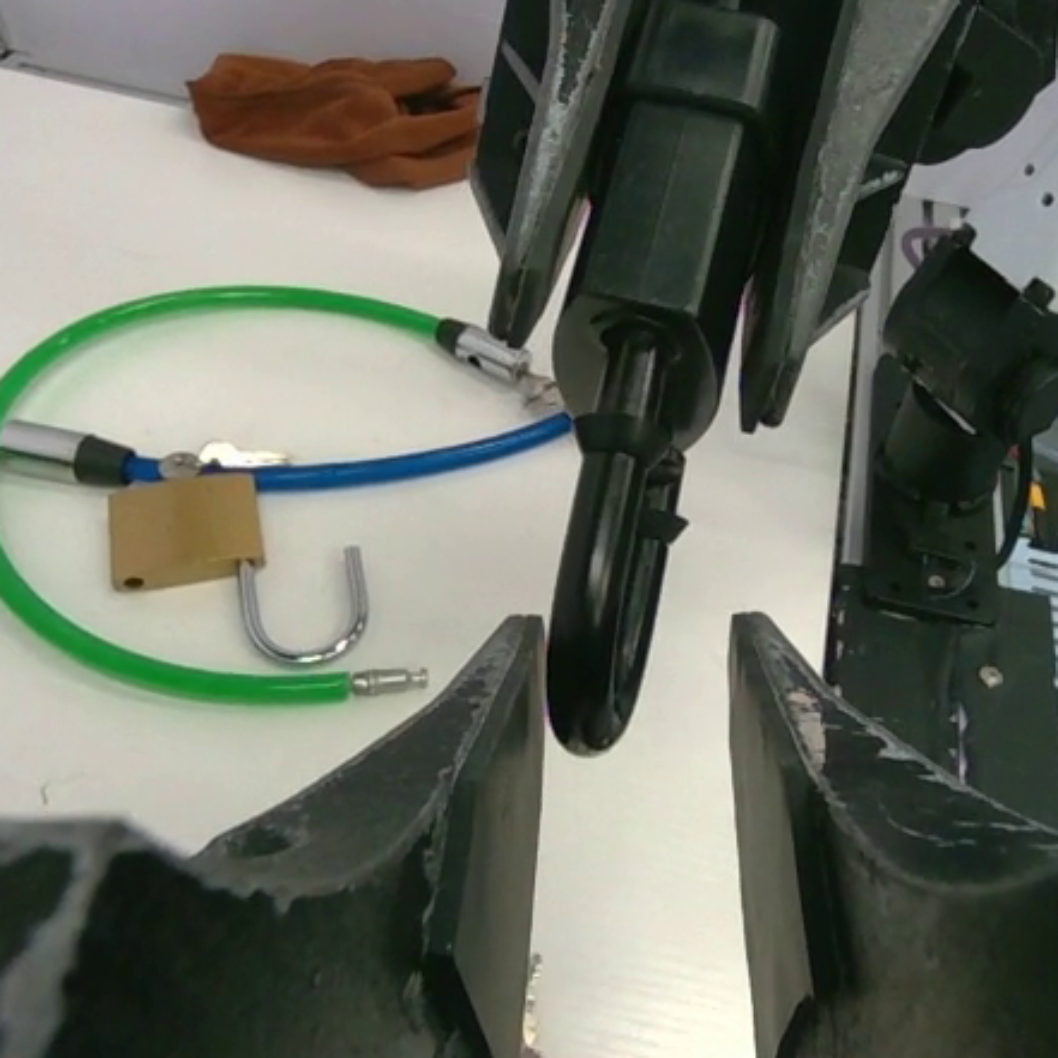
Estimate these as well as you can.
The estimated width of the brass padlock is 6.6 cm.
From the lens, the brass padlock is about 48.9 cm away.
